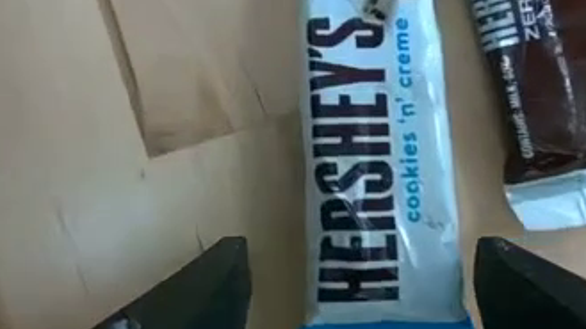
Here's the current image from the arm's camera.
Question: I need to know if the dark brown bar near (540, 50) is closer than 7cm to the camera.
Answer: nope

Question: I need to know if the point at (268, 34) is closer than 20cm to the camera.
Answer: yep

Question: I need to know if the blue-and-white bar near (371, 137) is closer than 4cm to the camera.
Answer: nope

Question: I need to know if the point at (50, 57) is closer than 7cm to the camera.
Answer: nope

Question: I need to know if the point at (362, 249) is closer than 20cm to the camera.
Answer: yep

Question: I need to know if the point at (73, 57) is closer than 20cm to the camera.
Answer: yep

